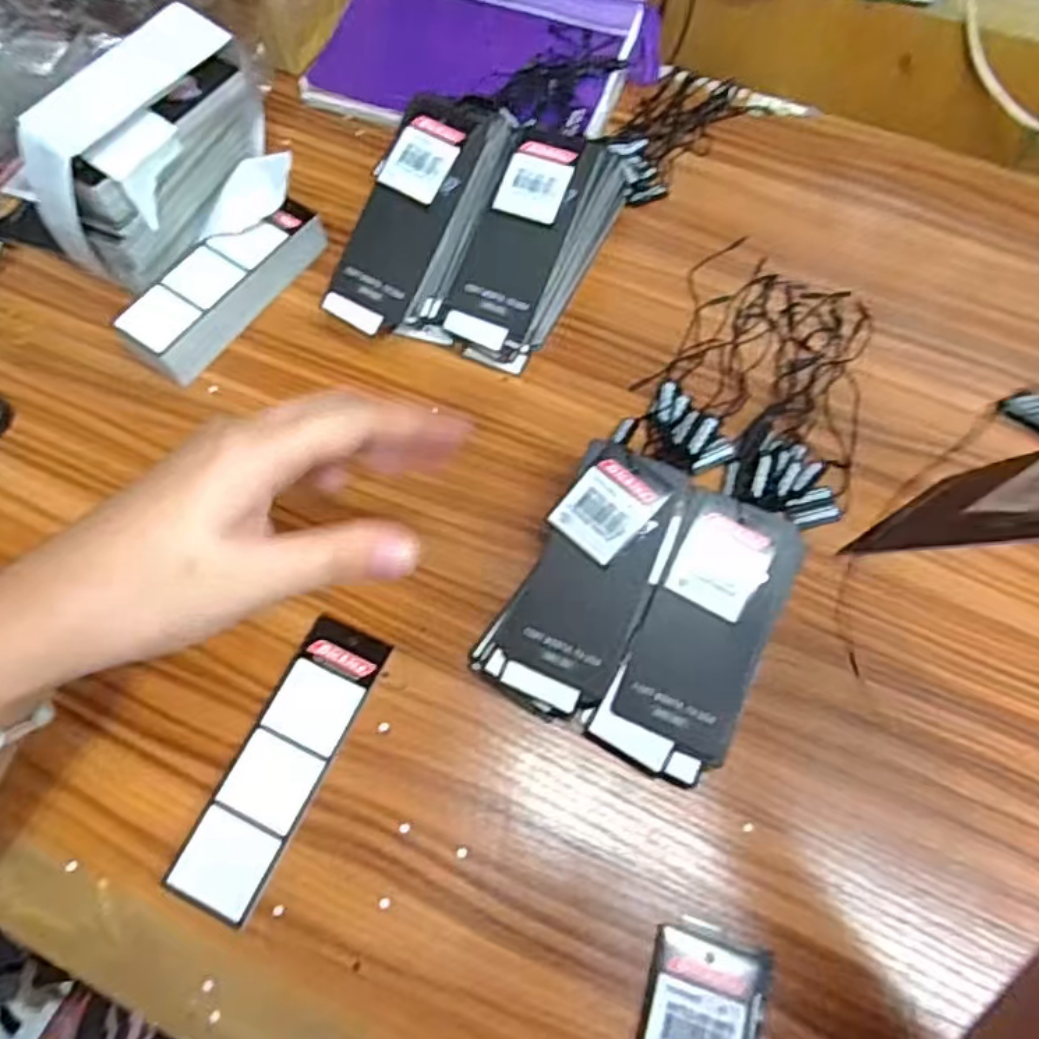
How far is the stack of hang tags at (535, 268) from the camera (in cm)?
43.6
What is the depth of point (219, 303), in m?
0.422
